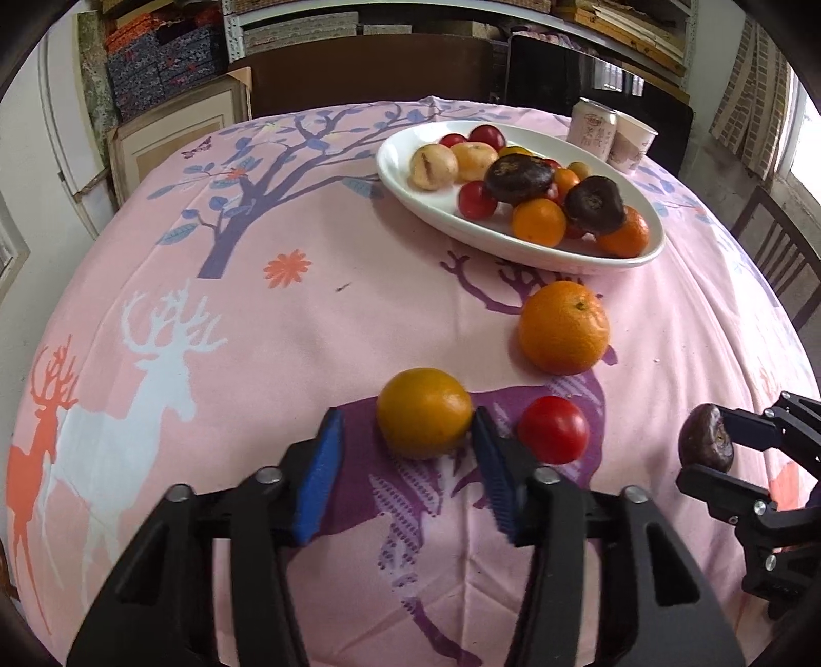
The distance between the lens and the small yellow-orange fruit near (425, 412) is 107 mm.
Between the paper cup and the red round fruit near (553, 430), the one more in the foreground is the red round fruit.
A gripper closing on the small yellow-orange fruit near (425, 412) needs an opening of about 36 mm.
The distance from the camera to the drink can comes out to 290 mm.
